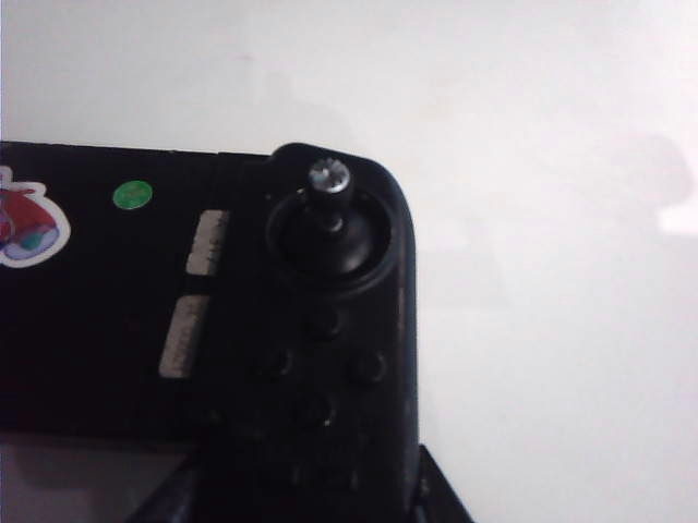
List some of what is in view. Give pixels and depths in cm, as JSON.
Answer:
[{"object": "red sticker", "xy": [28, 230], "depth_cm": 12.5}, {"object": "green light", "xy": [132, 195], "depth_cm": 13.0}]

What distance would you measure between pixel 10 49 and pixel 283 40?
0.104 m

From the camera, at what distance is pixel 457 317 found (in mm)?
146

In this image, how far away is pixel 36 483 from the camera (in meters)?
0.122

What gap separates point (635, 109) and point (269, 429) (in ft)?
0.569

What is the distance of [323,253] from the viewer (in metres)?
0.109

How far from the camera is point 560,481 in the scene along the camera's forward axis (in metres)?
0.127

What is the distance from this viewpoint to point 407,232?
0.119 metres

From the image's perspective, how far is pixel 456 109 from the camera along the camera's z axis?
0.594ft

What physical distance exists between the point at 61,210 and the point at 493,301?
0.121 m

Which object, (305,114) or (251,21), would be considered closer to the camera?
(305,114)

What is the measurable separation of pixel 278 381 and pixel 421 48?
0.151m

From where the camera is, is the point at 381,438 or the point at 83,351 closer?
the point at 381,438

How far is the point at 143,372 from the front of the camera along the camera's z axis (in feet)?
0.357

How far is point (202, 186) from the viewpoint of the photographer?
13.1 centimetres

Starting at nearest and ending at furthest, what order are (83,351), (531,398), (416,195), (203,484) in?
(203,484), (83,351), (531,398), (416,195)

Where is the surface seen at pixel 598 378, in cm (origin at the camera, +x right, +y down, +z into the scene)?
(6.8, 3.3, 13.9)

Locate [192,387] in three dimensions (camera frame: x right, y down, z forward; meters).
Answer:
(-0.033, 0.026, 0.100)
